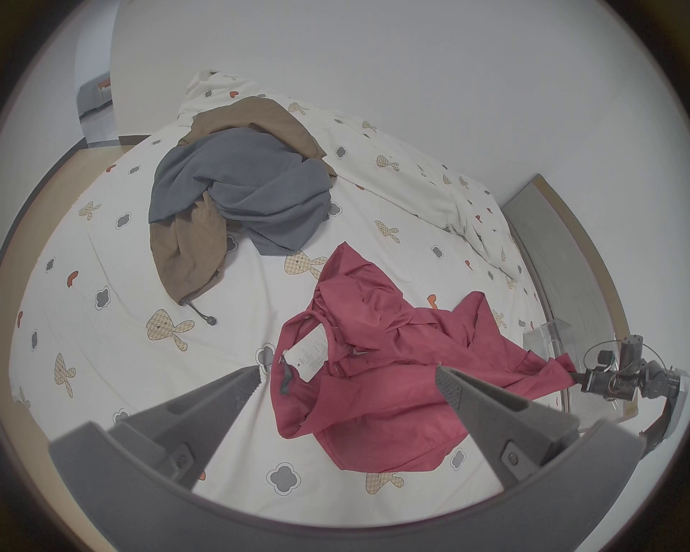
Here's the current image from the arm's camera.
Query: The spot at pixel <424, 139> — depth? Use a full sentence.
Result: The scene depth at the spot at pixel <424, 139> is 30.8 in.
Query: Is the spot at pixel <408, 211> set back farther from the camera than the spot at pixel <340, 420>? Yes or no?
Result: yes
Query: Between the spot at pixel <356, 307> and the spot at pixel <475, 316>, which is further from where the shot was taken? Use a full sentence.
Result: Looking at the spot at pixel <475, 316> and the spot at pixel <356, 307>, the one further back is the spot at pixel <475, 316>.
Query: Tell me how far it is between the spot at pixel <475, 316> and the spot at pixel <271, 144>. Use a full sentence.
Result: In the real scene, the spot at pixel <475, 316> and the spot at pixel <271, 144> are separated by 23.2 in, point to point.
Query: Camera distance of the spot at pixel <442, 115>? Use a full sentence.
Result: From the lens, the spot at pixel <442, 115> is about 26.2 in away.
Query: the depth at the spot at pixel <271, 144>? Use a full sentence.
Result: The camera sees the spot at pixel <271, 144> at a depth of 11.0 in.
